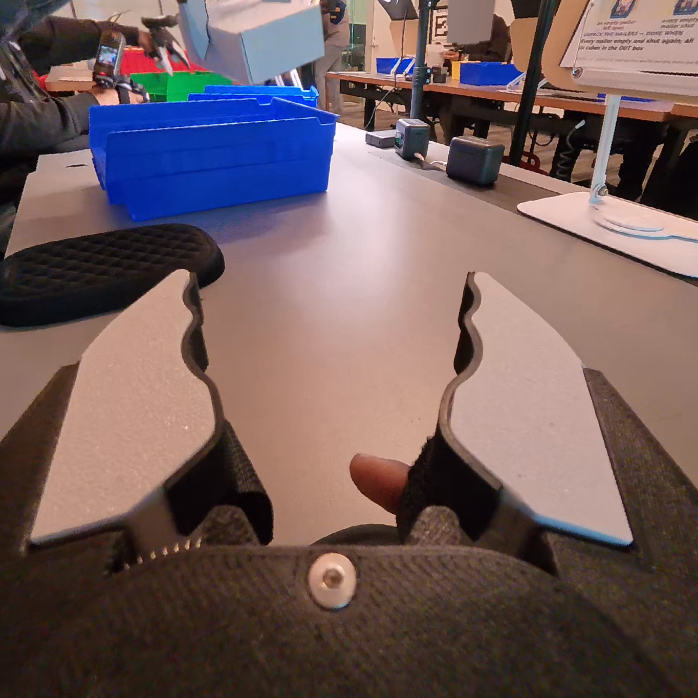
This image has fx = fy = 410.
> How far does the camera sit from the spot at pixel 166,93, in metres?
It's about 1.232m away.
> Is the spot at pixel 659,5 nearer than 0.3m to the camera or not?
no
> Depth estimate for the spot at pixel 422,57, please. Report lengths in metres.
Roughly 0.865m.
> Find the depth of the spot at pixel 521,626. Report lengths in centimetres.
The camera is 5.2cm from the spot at pixel 521,626.
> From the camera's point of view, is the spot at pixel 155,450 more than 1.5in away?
yes
